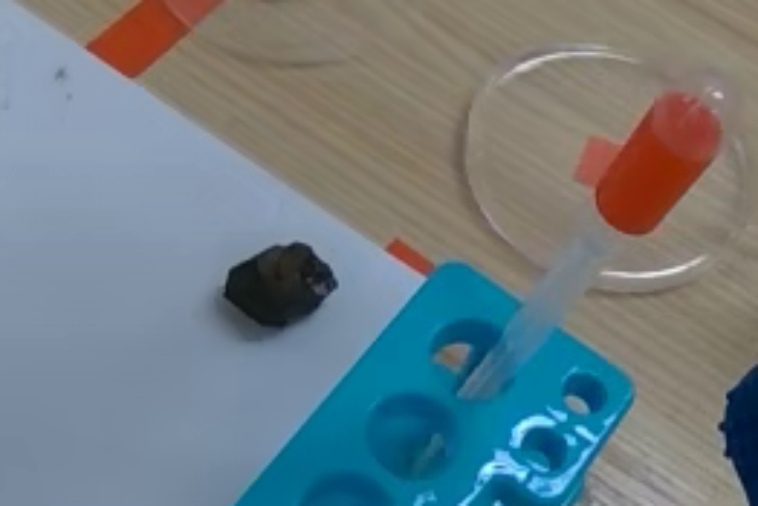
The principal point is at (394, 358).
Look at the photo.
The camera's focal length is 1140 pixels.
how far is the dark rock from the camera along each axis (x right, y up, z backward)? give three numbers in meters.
(-0.030, 0.021, -0.301)
